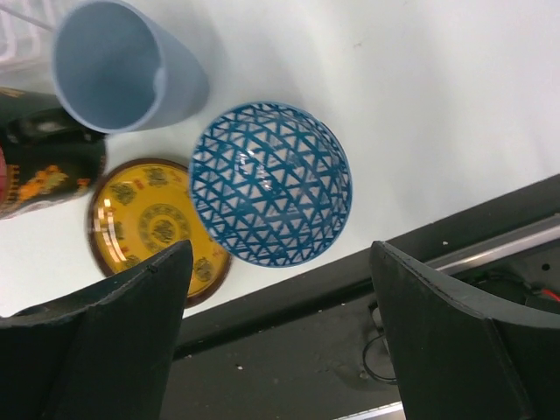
In a left-to-right mirrored copy of this picture, which half holds the cup located at (122, 70): left or right?
(a) right
(b) left
Answer: (a)
If this photo were flipped top to bottom, which half would the cup located at (122, 70) appear in, left or right?
(a) right
(b) left
Answer: (b)
